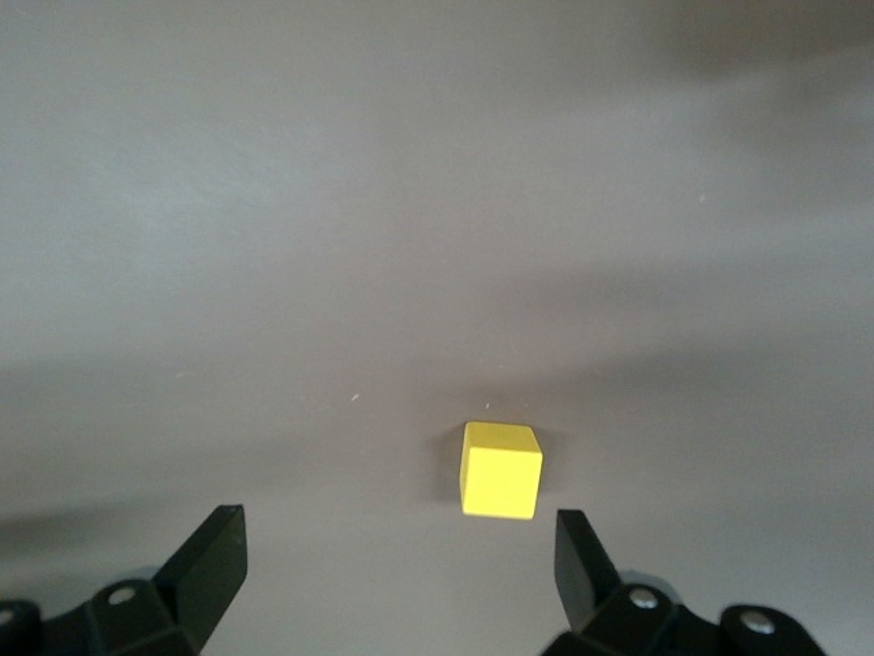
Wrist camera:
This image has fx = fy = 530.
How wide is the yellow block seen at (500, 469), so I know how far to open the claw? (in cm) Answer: about 5 centimeters
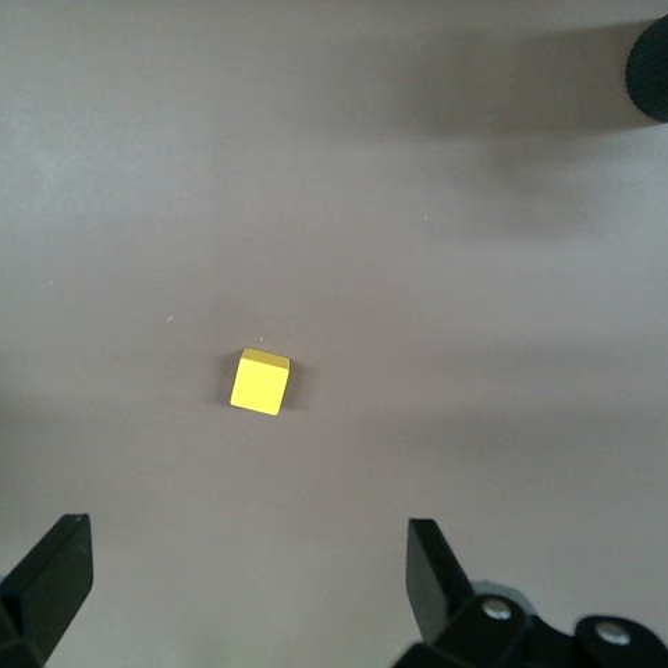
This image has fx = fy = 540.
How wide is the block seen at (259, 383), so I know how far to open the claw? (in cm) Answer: about 5 centimeters
